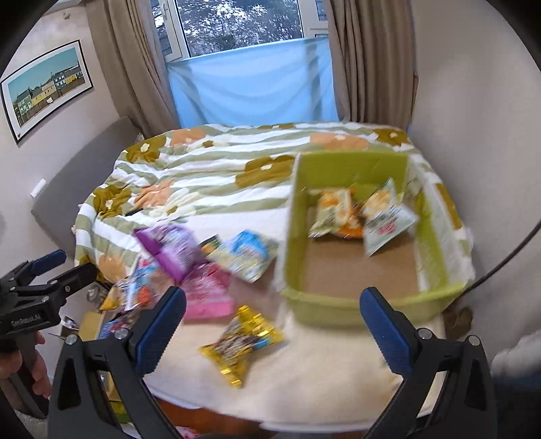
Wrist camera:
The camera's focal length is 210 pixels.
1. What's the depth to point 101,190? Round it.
Depth: 0.86m.
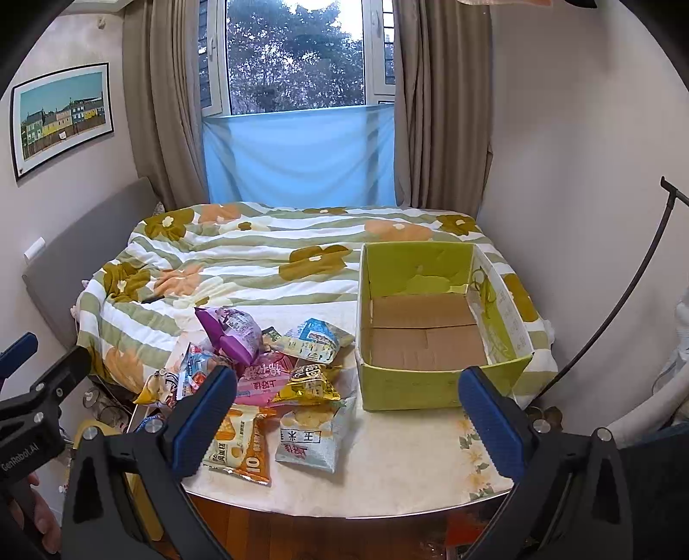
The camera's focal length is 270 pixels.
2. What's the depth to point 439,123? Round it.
Depth: 1.19m.
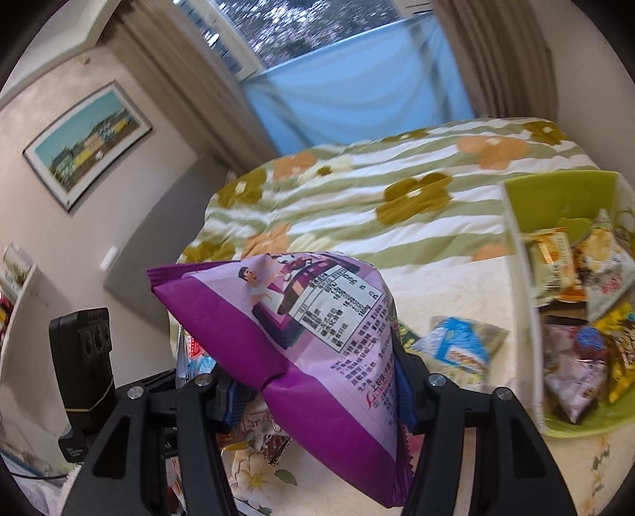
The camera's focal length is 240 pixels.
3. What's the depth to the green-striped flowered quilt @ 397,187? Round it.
Depth: 0.79m.
